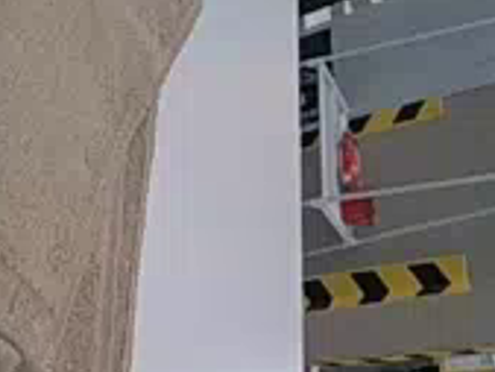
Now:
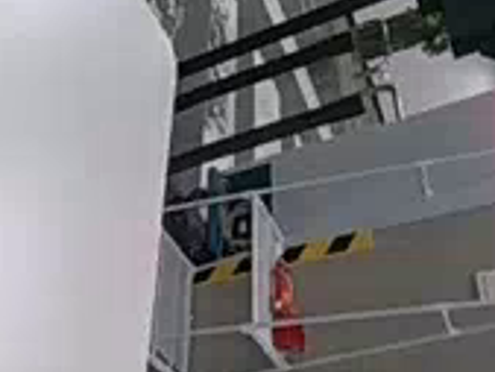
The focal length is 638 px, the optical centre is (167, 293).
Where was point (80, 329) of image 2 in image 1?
[258, 183]
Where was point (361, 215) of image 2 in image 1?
[433, 79]
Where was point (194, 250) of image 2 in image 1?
hidden
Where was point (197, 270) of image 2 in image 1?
hidden
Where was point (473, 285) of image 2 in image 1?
out of view
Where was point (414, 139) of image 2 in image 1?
out of view
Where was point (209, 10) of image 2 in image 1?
out of view
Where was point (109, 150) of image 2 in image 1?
out of view
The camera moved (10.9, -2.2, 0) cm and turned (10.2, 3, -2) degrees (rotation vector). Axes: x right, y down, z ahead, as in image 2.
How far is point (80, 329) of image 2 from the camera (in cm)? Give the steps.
Same point in image 1: (258, 183)
Lens distortion: small
With the camera's turn undone = (258, 183) rotated by (-10.2, -3, 2) degrees = (225, 301)
Shift in x = 225 - 80 = 145 px
Pixels from centre = 225 - 167 = 58 px
Depth = (focal length × move right - pixels from centre × move ahead) / shift = (638 × 10.9 - 58 × 0) / 145 = (6954.2 - 0) / 145 = 6954.2 / 145 = 48.0 cm
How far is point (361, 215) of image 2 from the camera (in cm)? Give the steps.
Same point in image 1: (433, 79)
Lens distortion: small
With the camera's turn undone = (433, 79) rotated by (-10.2, -3, 2) degrees = (390, 210)
Shift in x = 390 - 361 = 29 px
Pixels from centre = 390 - 167 = 223 px
Depth = (focal length × move right - pixels from centre × move ahead) / shift = (638 × 10.9 - 223 × 0) / 29 = (6954.2 - 0) / 29 = 6954.2 / 29 = 239.8 cm
